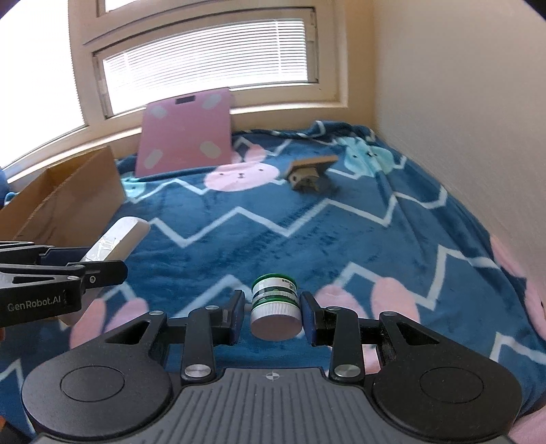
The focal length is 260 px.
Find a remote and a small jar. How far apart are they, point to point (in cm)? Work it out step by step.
Remote: pixel (118, 239), depth ≈ 18.1 cm
Small jar: pixel (275, 309), depth ≈ 12.1 cm
Gap in the image plane ≈ 13.1 cm
Depth gap = 18.1 − 12.1 = 6.0 cm
Straight-line distance = √(gap in the image plane² + depth gap²) = √(13.1² + 6.0²) = 14.4 cm
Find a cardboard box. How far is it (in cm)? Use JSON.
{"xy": [68, 202], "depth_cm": 30.4}
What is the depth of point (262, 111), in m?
0.623
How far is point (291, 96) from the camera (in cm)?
67.5
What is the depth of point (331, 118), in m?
0.638
